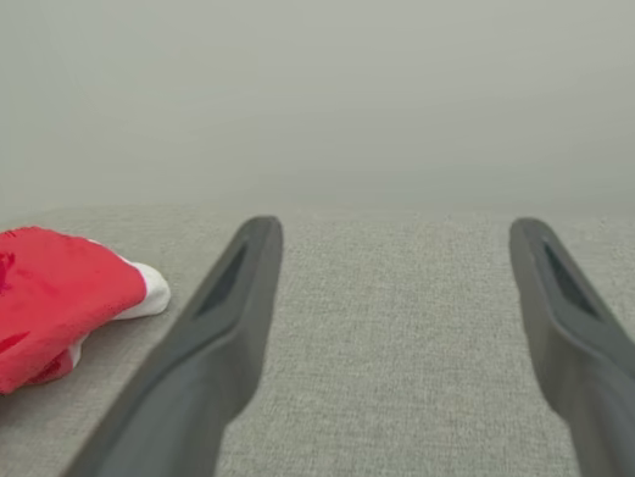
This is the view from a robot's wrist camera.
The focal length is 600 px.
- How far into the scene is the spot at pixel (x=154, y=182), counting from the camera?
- about 80.6cm
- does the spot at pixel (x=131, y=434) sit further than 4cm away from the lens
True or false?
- true
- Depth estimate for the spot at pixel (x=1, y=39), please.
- about 75.1cm
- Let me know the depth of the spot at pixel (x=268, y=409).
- about 25.4cm
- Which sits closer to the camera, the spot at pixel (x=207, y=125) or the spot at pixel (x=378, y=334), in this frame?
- the spot at pixel (x=378, y=334)
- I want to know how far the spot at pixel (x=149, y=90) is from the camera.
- about 73.6cm
